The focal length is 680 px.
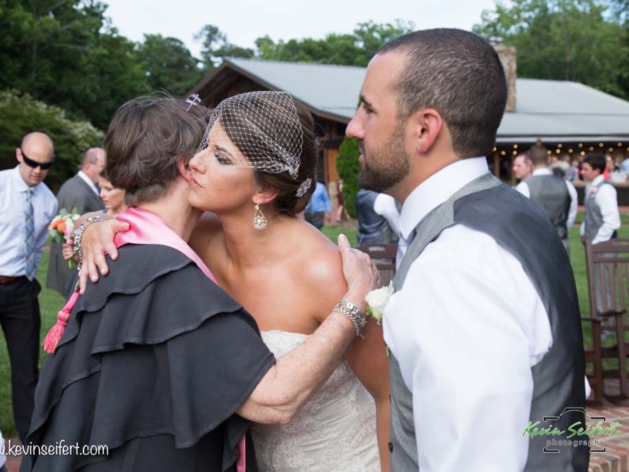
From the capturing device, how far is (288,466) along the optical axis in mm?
2624

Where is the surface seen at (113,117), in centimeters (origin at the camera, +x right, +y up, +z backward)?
(-71, 42, -238)

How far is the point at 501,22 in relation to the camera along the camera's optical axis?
6906 cm

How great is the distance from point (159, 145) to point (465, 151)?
3.57 ft

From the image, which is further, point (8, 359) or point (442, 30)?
point (8, 359)

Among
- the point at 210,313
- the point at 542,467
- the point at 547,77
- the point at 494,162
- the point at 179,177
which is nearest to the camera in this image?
the point at 542,467

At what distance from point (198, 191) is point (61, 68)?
131ft

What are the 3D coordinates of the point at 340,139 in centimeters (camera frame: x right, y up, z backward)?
(99, 377, -2640)

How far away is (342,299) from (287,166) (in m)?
0.55

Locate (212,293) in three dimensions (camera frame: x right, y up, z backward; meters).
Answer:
(-0.31, -0.17, -2.05)

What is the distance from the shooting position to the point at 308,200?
8.93ft

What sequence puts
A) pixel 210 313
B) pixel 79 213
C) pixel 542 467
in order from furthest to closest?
pixel 79 213 → pixel 210 313 → pixel 542 467

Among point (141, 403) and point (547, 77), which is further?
point (547, 77)

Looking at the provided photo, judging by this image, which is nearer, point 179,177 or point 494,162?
point 179,177

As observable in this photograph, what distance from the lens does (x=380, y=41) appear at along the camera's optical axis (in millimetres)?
61906

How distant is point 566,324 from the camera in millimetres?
1531

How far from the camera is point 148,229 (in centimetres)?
222

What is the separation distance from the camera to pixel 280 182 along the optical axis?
249 cm

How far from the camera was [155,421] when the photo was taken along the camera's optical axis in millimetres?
2036

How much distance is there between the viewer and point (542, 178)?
8426 mm

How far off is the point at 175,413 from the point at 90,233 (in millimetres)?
733

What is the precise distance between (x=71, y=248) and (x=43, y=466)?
2834mm

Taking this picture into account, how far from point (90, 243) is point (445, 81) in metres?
1.29
